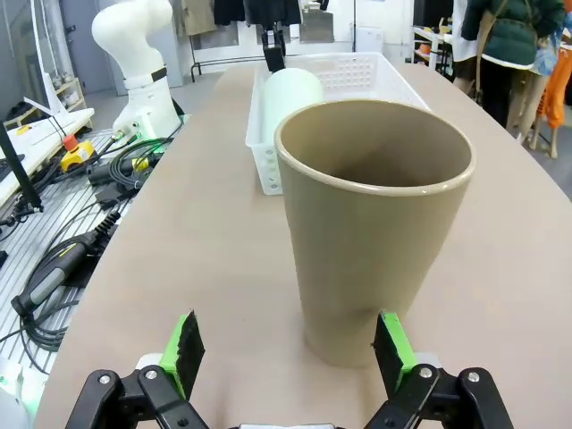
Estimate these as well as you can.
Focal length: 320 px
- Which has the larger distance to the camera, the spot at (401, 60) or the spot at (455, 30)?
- The spot at (401, 60)
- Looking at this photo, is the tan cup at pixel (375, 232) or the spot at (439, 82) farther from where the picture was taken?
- The spot at (439, 82)
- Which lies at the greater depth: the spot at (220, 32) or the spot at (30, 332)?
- The spot at (220, 32)
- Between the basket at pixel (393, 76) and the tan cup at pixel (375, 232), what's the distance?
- 0.414 meters
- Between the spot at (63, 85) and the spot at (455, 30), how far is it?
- 3.289 meters
